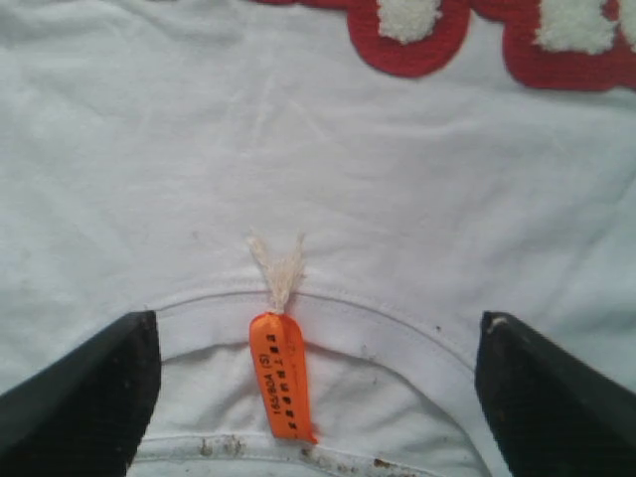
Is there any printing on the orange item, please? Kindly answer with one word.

Yes

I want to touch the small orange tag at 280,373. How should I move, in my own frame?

1.4 centimetres to the left, 3.7 centimetres down and 3.8 centimetres forward

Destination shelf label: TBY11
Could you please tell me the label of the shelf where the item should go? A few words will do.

Shelf TBY11

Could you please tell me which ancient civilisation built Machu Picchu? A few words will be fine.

The Inca civilisation

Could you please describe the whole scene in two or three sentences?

A piece of white fabric with stitched seams fills most of the view, with fuzzy red and white decoration along the top edge. A small orange item with dark printing and a frayed pale tuft at one end lies on the fabric. Two dark gripper fingers reach in from the lower left and lower right.

